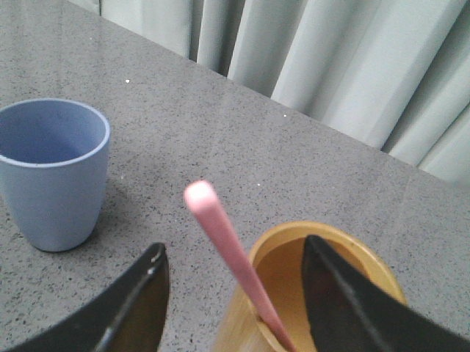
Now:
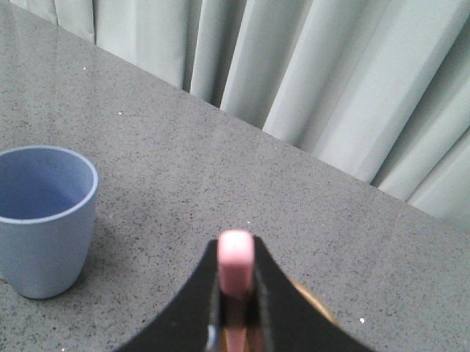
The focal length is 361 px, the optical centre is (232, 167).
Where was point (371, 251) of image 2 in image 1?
[382, 213]
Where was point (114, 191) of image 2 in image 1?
[125, 153]
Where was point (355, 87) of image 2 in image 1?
[365, 50]
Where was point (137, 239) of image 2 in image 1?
[149, 198]
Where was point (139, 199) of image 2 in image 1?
[150, 162]
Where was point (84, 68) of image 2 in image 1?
[91, 38]
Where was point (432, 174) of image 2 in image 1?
[444, 137]
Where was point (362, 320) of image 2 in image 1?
hidden
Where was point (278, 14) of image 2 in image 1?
out of view
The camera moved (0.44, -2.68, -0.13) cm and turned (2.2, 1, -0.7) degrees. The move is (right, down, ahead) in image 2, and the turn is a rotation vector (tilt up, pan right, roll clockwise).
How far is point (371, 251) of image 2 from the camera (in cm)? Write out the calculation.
Same point in image 1: (382, 213)
Lens distortion: small
Without the rotation = (382, 213) rotated by (-2.2, -1, 0.7) degrees = (375, 229)
Parallax in y = 229 - 251 = -22 px
Pixels from centre = 229 - 167 = 62 px
Depth = (focal length * move down - pixels from centre * move ahead) / parallax = (361 * (-2.68) - 62 * (-0.13)) / (-22) = (-967.48 - (-8.06)) / (-22) = -959.42 / (-22) = 43.6 cm
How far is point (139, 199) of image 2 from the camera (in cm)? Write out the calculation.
Same point in image 1: (150, 162)
Lens distortion: small
Without the rotation = (150, 162) rotated by (-2.2, -1, 0.7) degrees = (143, 175)
Parallax in y = 175 - 199 = -24 px
Pixels from centre = 175 - 167 = 8 px
Depth = (focal length * move down - pixels from centre * move ahead) / parallax = (361 * (-2.68) - 8 * (-0.13)) / (-24) = (-967.48 - (-1.04)) / (-24) = -966.44 / (-24) = 40.3 cm
